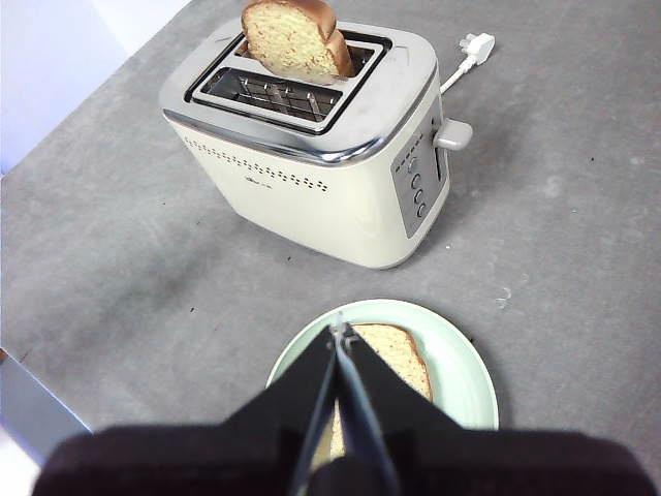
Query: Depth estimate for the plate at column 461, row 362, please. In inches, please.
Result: 16.0 inches
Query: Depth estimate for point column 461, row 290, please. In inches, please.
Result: 18.0 inches
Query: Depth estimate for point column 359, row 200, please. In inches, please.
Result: 15.1 inches
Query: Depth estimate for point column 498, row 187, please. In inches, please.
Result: 20.1 inches
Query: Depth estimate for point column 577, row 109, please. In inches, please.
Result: 21.3 inches
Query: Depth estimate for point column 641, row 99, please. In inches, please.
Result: 20.6 inches
